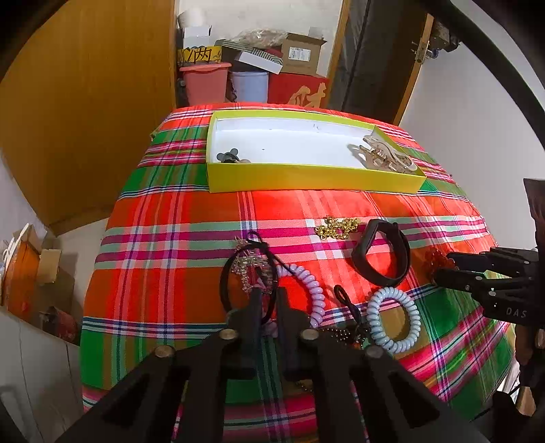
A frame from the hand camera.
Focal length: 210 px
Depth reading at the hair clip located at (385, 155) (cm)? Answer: 23.7cm
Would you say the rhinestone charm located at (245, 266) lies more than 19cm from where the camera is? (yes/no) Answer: no
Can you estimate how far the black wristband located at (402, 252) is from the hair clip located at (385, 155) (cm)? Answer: 14.8cm
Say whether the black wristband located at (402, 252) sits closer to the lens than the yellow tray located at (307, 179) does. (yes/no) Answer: yes
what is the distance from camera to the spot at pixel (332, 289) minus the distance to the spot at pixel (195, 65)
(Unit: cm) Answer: -46.2cm
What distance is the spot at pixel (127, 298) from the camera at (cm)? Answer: 12.4cm
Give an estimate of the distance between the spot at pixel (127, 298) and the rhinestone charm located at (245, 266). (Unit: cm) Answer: 9.4cm
